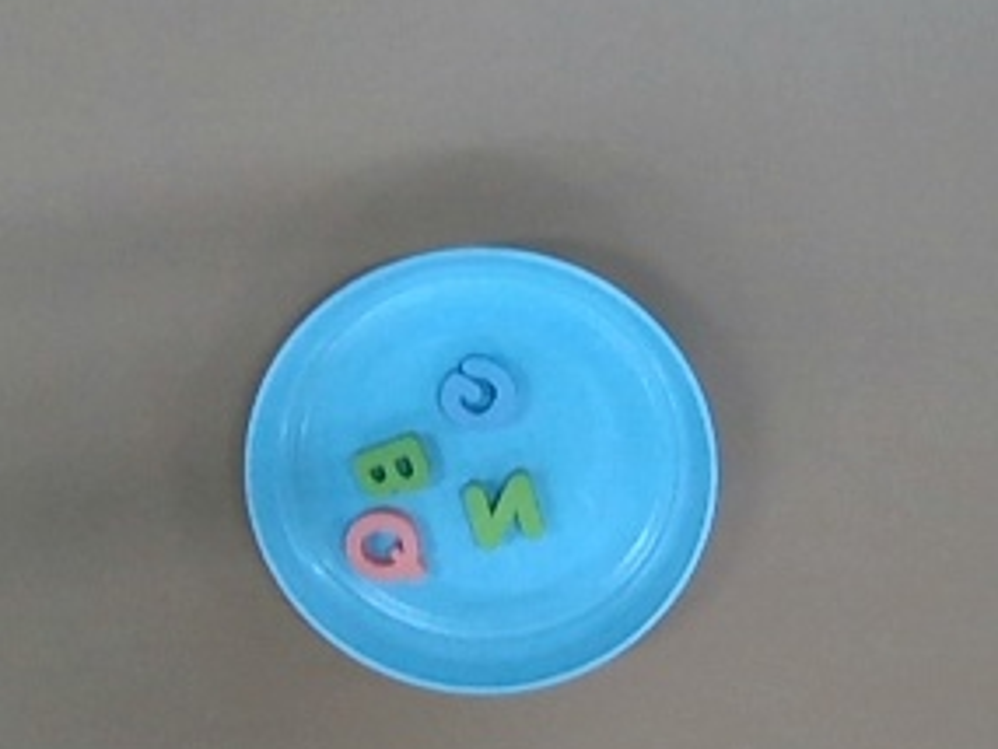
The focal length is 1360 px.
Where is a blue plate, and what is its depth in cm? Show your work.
Position in the image: (611, 421)
Endpoints: (246, 472), (719, 472)
Span in the image = 719 − 246 = 473 px
Physical span ≈ 19.8 cm
Depth = focal length × physical span ÷ span in the image = 1360 × 19.8 ÷ 473 = 56.9 cm
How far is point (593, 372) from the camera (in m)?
0.578
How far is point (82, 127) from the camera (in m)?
0.554
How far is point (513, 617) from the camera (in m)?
0.601
